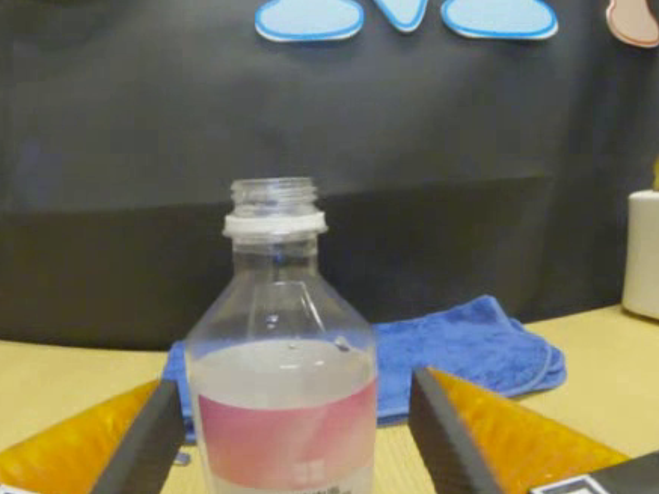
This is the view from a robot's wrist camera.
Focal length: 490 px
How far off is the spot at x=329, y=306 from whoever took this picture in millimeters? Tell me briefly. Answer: Estimated at 156 millimetres.
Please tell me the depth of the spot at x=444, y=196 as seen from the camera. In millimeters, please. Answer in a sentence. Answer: It's roughly 520 millimetres from the lens.
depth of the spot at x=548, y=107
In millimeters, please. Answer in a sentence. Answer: The depth is 524 millimetres.
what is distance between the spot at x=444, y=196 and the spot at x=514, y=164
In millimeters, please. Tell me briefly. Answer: ~101 millimetres
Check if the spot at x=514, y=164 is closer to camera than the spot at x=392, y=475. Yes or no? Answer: No
